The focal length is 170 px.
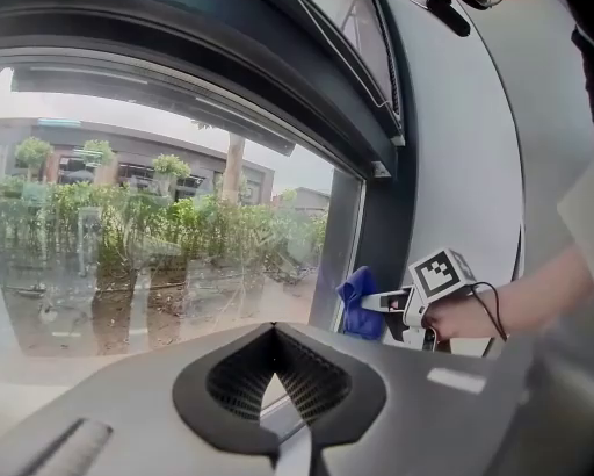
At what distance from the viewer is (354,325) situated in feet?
1.095

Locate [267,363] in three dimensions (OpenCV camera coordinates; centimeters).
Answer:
(-1.7, 7.8, 9.3)

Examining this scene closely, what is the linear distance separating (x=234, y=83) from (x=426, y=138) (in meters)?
0.454

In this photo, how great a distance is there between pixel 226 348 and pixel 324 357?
44 mm

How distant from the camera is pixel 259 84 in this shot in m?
0.141

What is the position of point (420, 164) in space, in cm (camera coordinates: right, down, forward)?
(30.6, -17.9, 37.4)

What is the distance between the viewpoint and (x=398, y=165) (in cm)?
37.3

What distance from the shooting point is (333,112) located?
0.590 ft

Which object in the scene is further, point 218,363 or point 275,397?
point 275,397

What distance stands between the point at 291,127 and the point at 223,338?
0.251 metres

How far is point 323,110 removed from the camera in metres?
0.179

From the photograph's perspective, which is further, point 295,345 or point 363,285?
point 363,285

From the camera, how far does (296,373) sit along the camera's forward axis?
0.082 m

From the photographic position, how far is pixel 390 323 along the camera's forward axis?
0.287 meters

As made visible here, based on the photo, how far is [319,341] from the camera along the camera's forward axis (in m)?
0.081

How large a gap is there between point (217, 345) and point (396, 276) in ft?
1.385

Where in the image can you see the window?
(116, 249)

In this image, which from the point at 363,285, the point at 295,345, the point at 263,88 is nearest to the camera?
the point at 295,345
